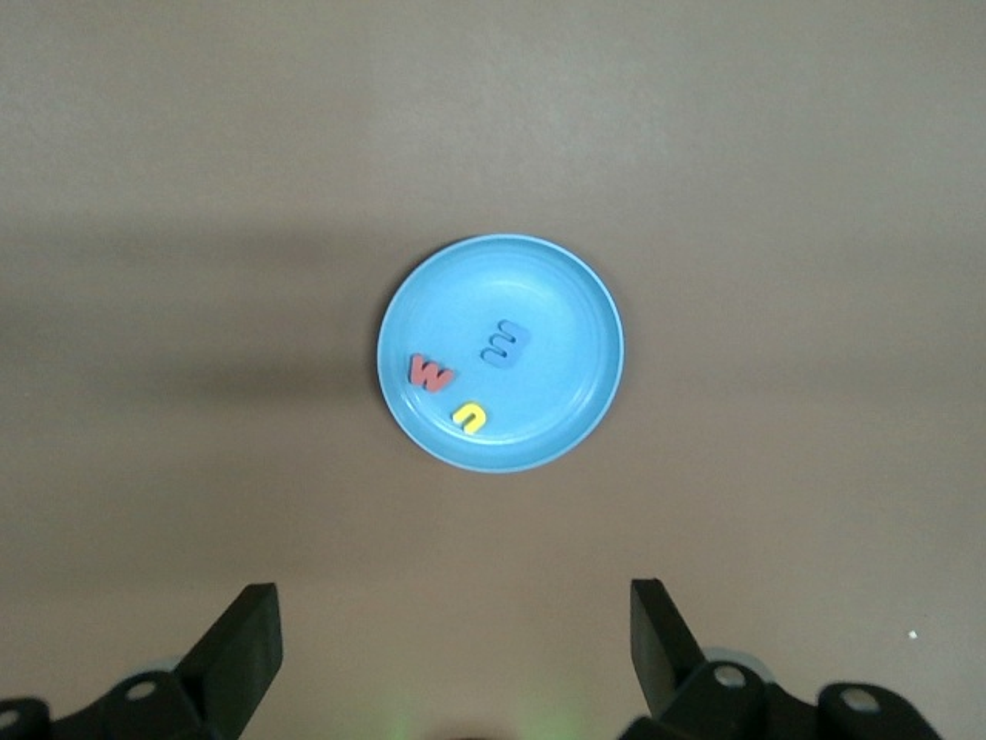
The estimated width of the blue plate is 19.6 centimeters.
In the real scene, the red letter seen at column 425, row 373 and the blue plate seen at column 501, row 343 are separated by 6.6 centimeters, point to point.
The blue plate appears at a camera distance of 48.6 centimeters.
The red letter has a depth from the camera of 48.5 centimeters.
